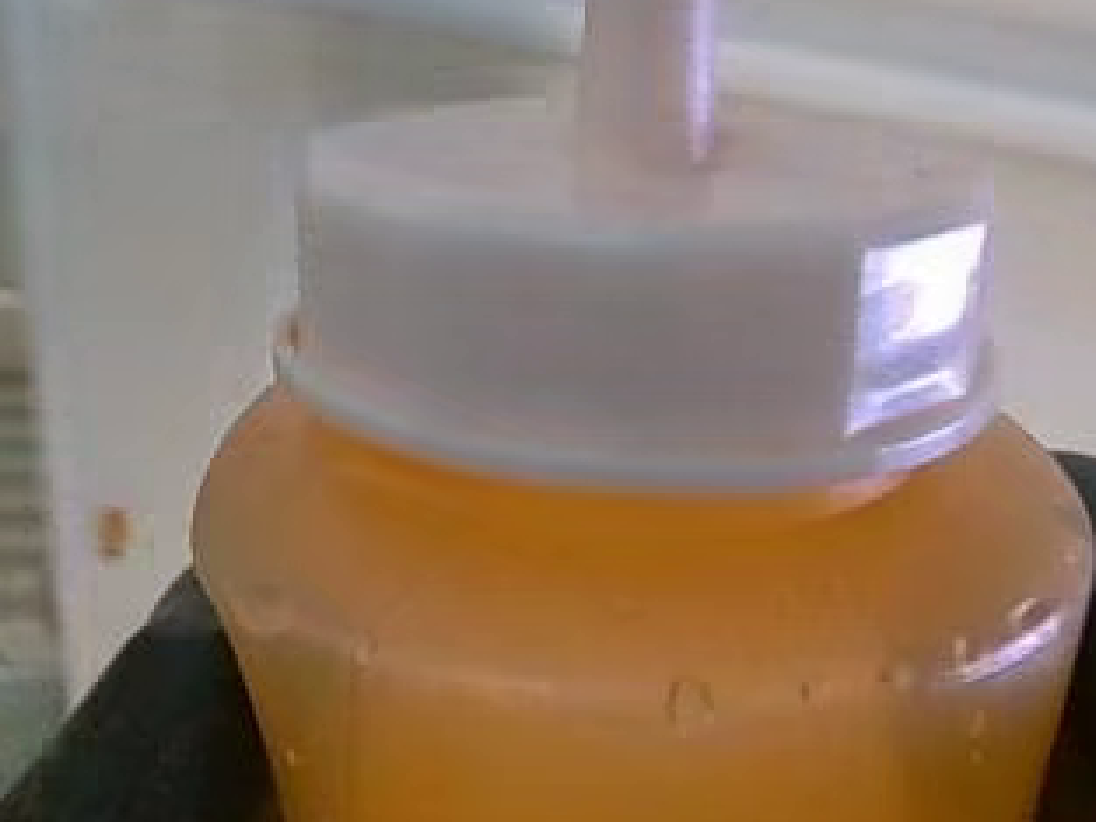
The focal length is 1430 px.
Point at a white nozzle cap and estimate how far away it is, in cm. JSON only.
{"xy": [635, 285], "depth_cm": 5.8}
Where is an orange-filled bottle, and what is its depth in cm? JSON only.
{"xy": [653, 582], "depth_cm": 6.2}
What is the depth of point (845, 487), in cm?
6.4
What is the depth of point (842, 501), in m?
0.064
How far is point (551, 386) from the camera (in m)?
0.060
